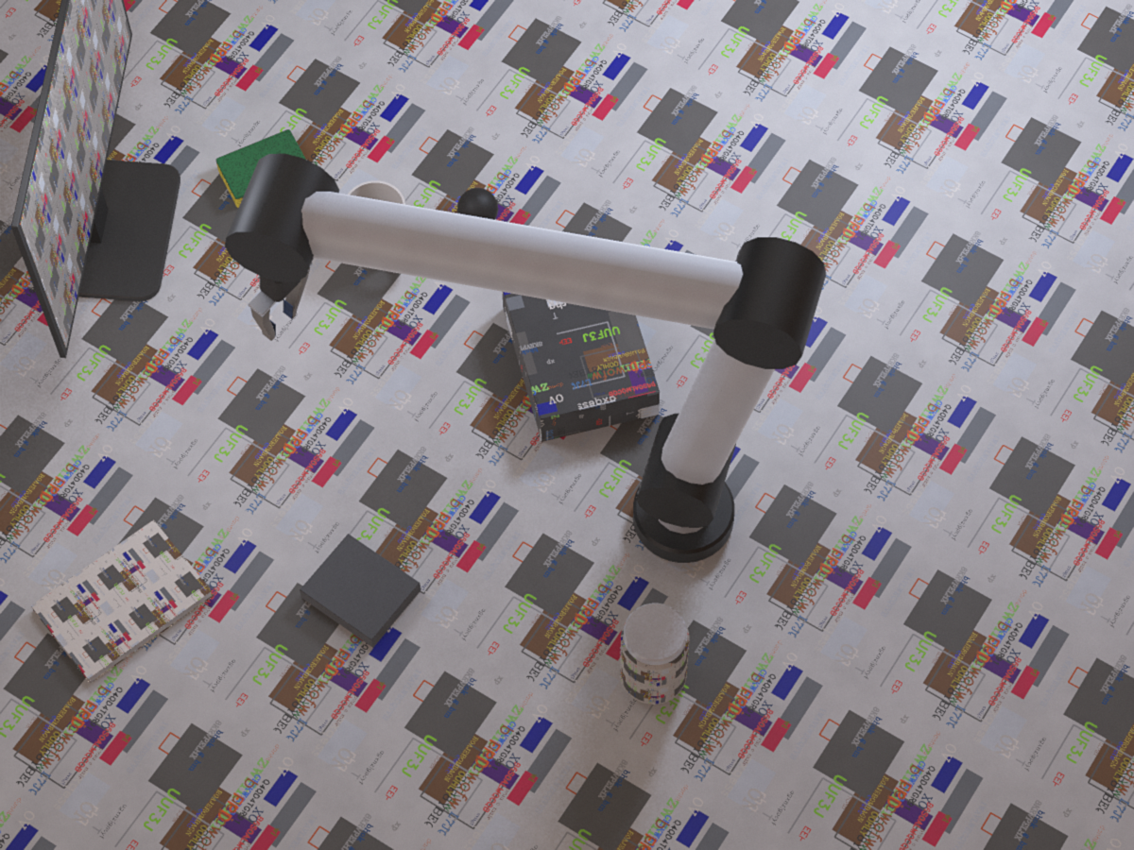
Find the depth of point [578, 346].
=> About 3.43 m from the camera.
Estimate the distance between the camera and the box at [360, 590].
=> Approximately 3.31 m.
what is distance of the ball at [478, 204] to the camera
=> It's roughly 3.54 m from the lens.
Is the book at [122, 601] at less than 8 m from the camera? Reply YES or NO.
=> YES.
